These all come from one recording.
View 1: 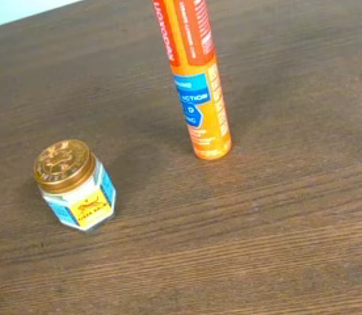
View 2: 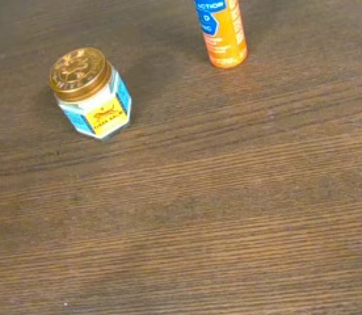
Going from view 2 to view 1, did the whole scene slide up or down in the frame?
down
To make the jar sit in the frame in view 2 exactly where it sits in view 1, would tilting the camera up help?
yes
